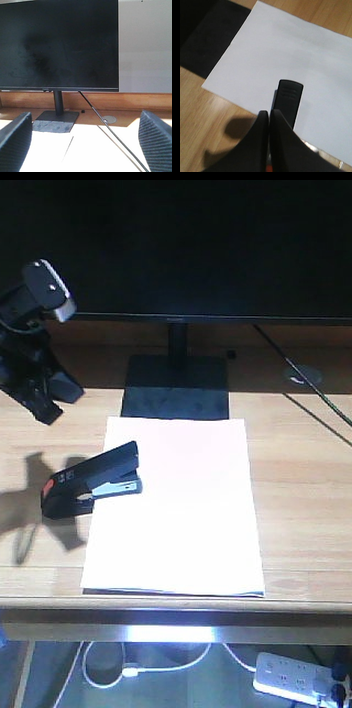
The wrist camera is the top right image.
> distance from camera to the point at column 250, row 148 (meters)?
0.075 meters.
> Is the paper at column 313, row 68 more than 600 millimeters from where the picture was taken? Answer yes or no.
No.
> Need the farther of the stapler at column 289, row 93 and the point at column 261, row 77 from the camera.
The point at column 261, row 77.
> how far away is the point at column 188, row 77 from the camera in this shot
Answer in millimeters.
351 millimeters.
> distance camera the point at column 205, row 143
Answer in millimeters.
310 millimeters.
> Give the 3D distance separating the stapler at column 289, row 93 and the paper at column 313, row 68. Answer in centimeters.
11.1 centimeters.
